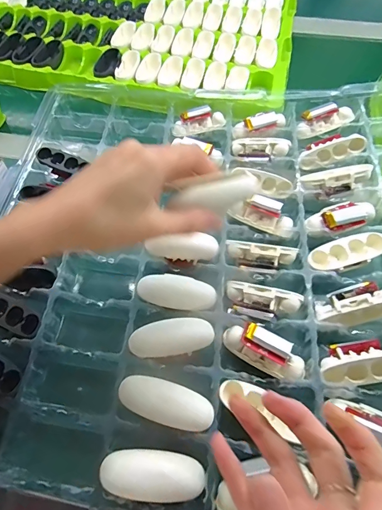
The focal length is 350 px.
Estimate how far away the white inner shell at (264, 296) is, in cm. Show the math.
Endpoints: (225, 290), (301, 307)
Actual size ≈ 6.5 cm
Apparent size = √((301 - 225)² + (307 - 290)²) = 78 px
Depth = focal length · actual size / apparent size = 350 · 6.5 / 78 = 29.2 cm
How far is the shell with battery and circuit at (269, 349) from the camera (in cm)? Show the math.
Endpoints: (225, 330), (305, 374)
Actual size ≈ 7.1 cm
Apparent size = √((305 - 225)² + (374 - 330)²) = 91 px
Depth = focal length · actual size / apparent size = 350 · 7.1 / 91 = 27.3 cm
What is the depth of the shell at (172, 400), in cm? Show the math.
Endpoints: (119, 387), (214, 419)
Actual size ≈ 7.0 cm
Apparent size = √((214 - 119)² + (419 - 387)²) = 100 px
Depth = focal length · actual size / apparent size = 350 · 7.0 / 100 = 24.5 cm
